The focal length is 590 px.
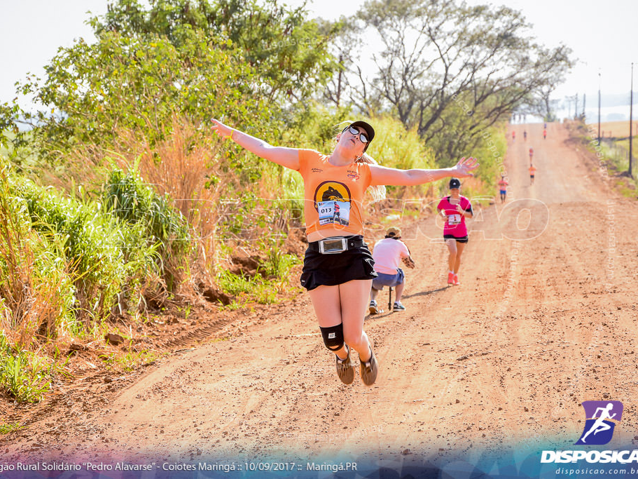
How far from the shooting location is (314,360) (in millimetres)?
6922

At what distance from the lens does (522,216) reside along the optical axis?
2307 centimetres

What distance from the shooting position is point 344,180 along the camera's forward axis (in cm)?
451

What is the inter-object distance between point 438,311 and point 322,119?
12.0 m

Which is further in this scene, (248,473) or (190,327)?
(190,327)

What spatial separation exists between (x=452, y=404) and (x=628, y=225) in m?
14.8

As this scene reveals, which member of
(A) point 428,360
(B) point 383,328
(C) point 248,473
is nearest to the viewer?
(C) point 248,473

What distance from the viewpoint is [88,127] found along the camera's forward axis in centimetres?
1143

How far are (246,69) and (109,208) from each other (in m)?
4.98

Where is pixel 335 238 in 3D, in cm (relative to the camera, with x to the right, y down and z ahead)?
(13, -1, 442)

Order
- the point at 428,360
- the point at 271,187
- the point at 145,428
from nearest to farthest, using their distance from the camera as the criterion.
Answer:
the point at 145,428 → the point at 428,360 → the point at 271,187

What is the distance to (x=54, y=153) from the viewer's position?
12.2 meters

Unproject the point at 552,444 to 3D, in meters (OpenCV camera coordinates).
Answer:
(1.74, 1.53, 4.40)

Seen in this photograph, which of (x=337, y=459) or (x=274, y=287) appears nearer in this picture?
(x=337, y=459)

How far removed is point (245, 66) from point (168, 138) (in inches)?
124

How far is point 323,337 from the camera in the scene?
15.2 feet

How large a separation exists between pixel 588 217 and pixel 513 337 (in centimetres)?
1497

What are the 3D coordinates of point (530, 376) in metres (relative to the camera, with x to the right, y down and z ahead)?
(2.06, 1.34, 5.75)

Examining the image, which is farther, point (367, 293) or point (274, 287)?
point (274, 287)

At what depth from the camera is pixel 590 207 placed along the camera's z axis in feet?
77.7

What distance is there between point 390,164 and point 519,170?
31.6 metres

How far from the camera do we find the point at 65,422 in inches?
218

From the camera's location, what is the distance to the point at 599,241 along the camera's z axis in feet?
49.2
